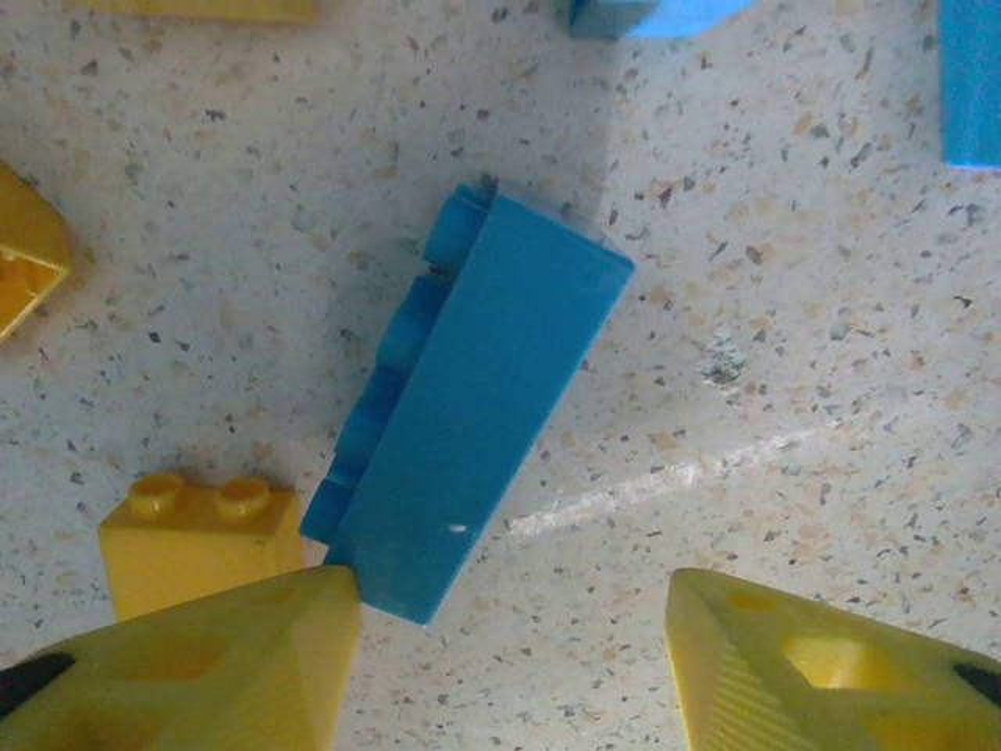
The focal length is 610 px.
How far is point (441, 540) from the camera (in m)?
0.093
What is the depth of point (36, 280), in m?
0.097
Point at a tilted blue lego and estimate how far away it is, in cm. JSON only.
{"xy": [471, 399], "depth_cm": 8.6}
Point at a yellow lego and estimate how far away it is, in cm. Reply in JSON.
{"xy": [196, 540], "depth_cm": 10.8}
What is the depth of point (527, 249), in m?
0.080
